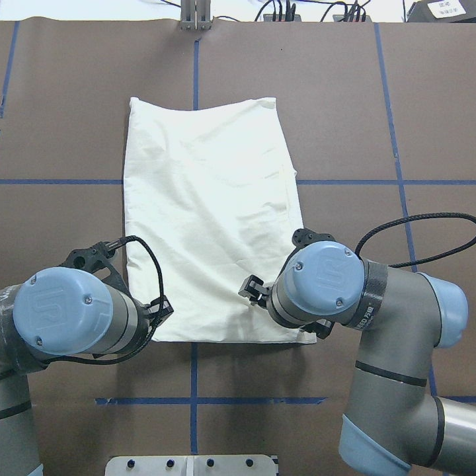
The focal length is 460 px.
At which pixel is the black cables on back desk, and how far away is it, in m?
(279, 8), 1.139 m
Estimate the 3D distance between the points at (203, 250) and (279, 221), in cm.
15.1
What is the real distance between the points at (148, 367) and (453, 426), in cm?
46.4
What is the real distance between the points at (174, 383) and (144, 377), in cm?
5.1
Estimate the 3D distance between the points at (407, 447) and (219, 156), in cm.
59.9
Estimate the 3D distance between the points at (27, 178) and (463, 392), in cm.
86.7
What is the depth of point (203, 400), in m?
0.759
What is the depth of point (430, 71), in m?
0.995
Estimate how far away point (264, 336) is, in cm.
78.2
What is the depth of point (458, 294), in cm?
49.6
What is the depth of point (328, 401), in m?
0.760
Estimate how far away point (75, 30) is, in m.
1.028
